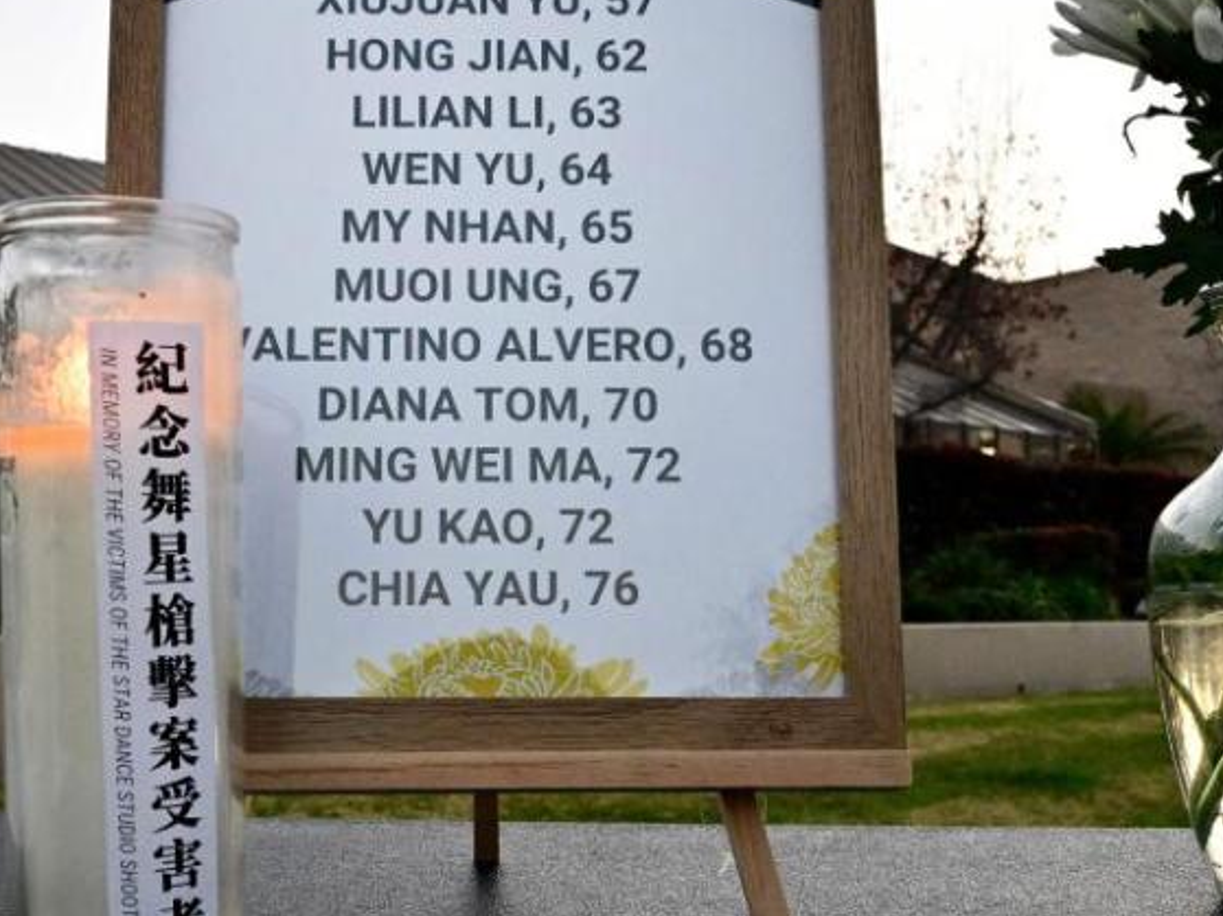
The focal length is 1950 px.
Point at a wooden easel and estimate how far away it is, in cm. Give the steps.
Position in the image: (746, 864)
Edge pixels: (470, 798), (790, 908)
Span in the image = sqrt((790 - 470)^2 + (908 - 798)^2) = 338 px
Actual span ≈ 9.3 cm
Distance = focal length * actual span / span in the image = 1950 * 9.3 / 338 = 53.7 cm
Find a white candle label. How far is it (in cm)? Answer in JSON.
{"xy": [156, 651], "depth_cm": 44.7}
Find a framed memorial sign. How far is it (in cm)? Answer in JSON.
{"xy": [538, 299], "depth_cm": 58.2}
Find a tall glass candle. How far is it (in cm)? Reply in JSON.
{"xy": [121, 638], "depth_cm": 44.3}
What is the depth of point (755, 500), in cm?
57.5
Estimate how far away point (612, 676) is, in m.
0.559
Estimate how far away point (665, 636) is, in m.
0.565
